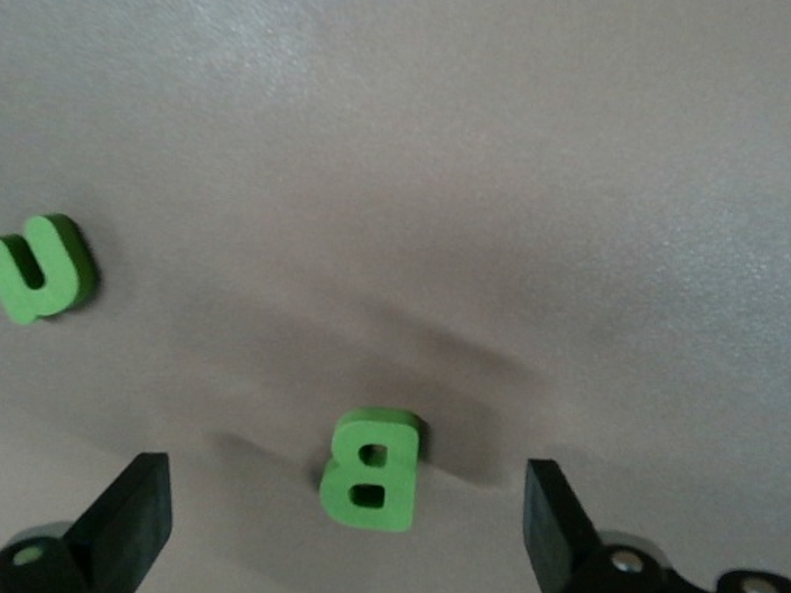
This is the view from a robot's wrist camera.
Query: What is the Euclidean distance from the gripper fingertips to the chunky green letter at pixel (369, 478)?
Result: 0.4 in from the fingertips.
